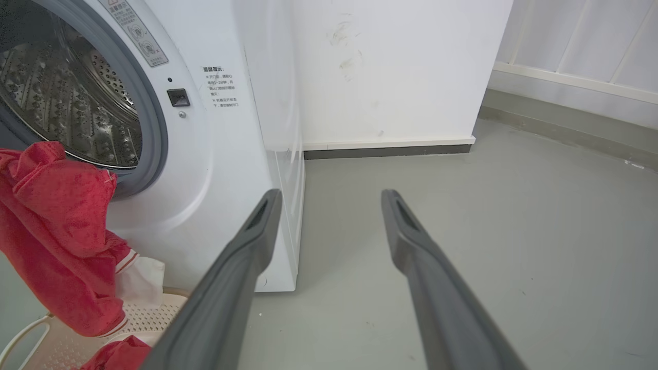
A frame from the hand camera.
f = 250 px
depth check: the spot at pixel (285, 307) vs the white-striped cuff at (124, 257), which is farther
The spot at pixel (285, 307).
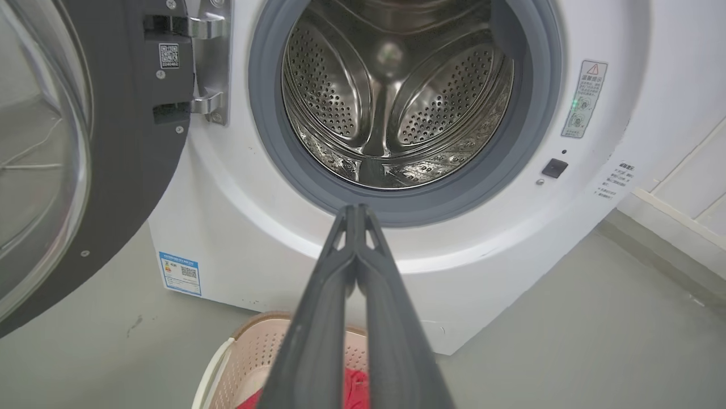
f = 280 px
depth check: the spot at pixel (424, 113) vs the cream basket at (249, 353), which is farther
The spot at pixel (424, 113).
